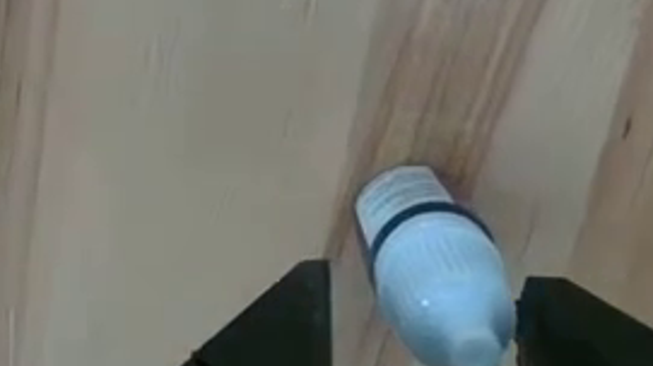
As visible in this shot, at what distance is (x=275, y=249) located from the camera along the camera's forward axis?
13.3 cm

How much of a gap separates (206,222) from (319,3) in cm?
4.0

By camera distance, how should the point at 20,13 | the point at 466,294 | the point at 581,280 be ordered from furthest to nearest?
the point at 581,280 > the point at 20,13 > the point at 466,294

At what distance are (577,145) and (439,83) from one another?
0.027 meters

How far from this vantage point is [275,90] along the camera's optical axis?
0.125 metres

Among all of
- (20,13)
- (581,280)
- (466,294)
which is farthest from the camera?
(581,280)

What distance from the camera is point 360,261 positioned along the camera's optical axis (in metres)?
0.135

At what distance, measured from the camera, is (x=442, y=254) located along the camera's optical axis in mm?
101

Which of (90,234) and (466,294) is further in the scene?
(90,234)

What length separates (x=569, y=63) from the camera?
0.420 feet

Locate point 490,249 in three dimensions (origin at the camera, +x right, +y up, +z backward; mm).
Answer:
(22, -9, -104)

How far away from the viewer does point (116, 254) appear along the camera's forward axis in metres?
0.131

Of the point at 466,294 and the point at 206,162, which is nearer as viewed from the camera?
the point at 466,294

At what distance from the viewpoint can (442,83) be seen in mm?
127

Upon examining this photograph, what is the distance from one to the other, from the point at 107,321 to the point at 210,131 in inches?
1.47

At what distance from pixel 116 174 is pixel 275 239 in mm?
28

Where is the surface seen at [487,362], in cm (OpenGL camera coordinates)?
(2.0, -2.2, -9.5)

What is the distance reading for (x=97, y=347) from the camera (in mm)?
135

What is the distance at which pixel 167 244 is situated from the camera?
0.131 metres

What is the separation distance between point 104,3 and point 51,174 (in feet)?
0.094

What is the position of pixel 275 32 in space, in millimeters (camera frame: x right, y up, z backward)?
(-8, 24, -123)
